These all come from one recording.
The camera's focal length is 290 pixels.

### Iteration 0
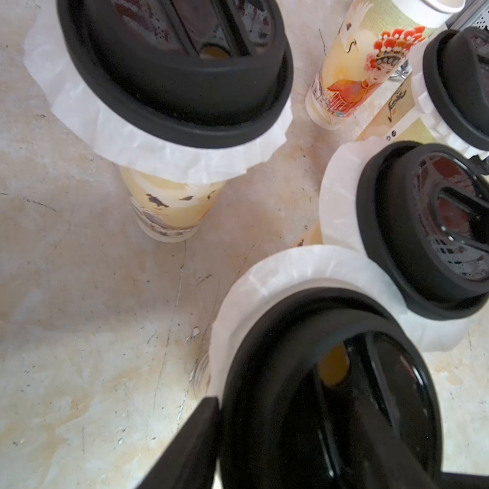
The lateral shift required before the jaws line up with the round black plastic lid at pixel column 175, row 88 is 35 mm to the left.
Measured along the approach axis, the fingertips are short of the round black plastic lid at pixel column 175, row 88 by 43 mm.

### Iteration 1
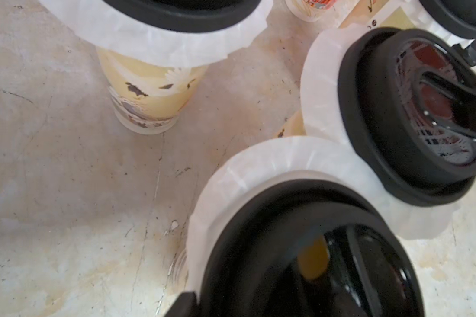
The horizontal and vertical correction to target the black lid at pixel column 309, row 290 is 14 mm to the right and 11 mm up.
